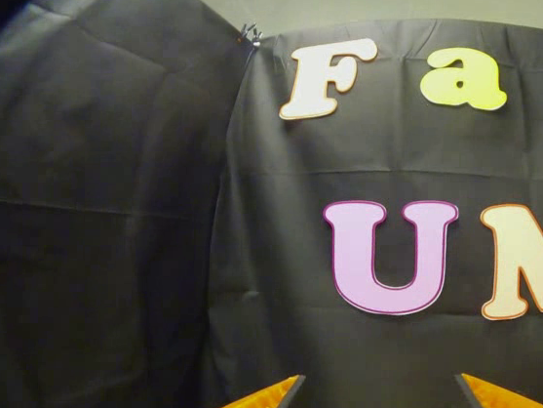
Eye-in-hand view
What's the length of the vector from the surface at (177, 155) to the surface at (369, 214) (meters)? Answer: 0.468 meters
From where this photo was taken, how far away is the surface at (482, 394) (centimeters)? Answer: 8.4 centimeters
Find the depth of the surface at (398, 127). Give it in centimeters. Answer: 65.4 centimeters
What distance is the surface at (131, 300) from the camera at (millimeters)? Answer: 562 millimeters
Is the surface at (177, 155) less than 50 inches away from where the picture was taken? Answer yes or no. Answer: yes
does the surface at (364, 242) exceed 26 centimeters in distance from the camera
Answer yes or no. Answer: yes
